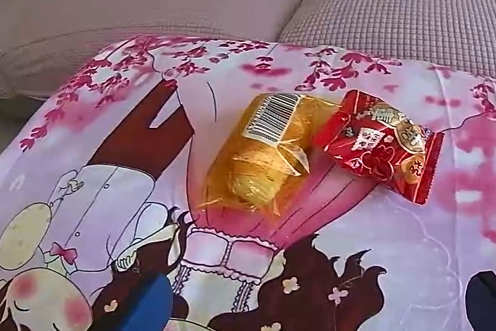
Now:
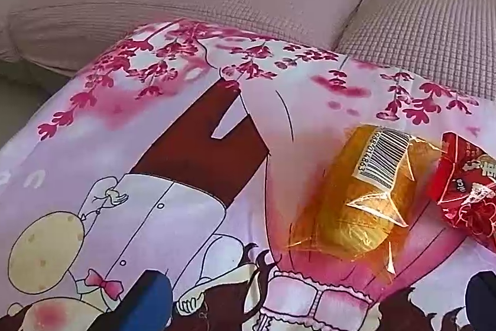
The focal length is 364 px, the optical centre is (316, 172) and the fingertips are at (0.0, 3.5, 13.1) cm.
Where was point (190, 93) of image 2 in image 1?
[137, 96]
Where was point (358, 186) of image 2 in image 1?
[246, 143]
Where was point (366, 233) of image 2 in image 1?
[255, 182]
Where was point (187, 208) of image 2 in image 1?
[125, 185]
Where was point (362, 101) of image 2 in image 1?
[283, 78]
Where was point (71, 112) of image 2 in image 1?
[45, 126]
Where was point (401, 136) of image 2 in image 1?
[291, 97]
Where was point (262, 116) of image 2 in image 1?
[193, 104]
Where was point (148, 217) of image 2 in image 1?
[97, 196]
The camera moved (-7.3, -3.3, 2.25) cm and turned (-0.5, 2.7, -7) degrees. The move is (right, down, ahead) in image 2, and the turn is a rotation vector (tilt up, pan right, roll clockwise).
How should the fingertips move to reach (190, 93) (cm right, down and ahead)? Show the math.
In image 1: (137, 96)
Lens distortion: too large to triangulate
Depth ≈ 28.6 cm
Right of the camera ≈ -10.5 cm
Down from the camera ≈ -6.6 cm
Offset = (right, down, depth) − fingertips = (-10.5, -6.6, 28.6) − (0.0, 3.5, 13.1) = (-10.5, -10.1, 15.5) cm
Between the fingers? no
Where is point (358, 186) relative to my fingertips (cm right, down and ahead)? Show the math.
In image 1: (246, 143)
Lens distortion: small
Without the rotation = (246, 143) rotated by (0.5, -2.7, 7) degrees = (232, 130)
Parallax in x = 232 − 358 = -126 px
Pixels from centre = 232 − 316 = -84 px
Depth = (focal length × move right − pixels from centre × move ahead) ÷ parallax = (364 × (-7.3) − (-84) × 2.25) ÷ (-126) = (-2657.2 − (-189)) ÷ (-126) = -2468.2 ÷ (-126) = 19.6 cm
Right of the camera = (x − centre x) × depth ÷ focal length = (358 − 316) × 19.6 ÷ 364 = 2.3 cm
Down from the camera = (y − centre y) × depth ÷ focal length = (186 − 172) × 19.6 ÷ 364 = 0.8 cm
Offset = (right, down, depth) − fingertips = (2.3, 0.8, 19.6) − (0.0, 3.5, 13.1) = (2.3, -2.7, 6.5) cm
Between the fingers? no
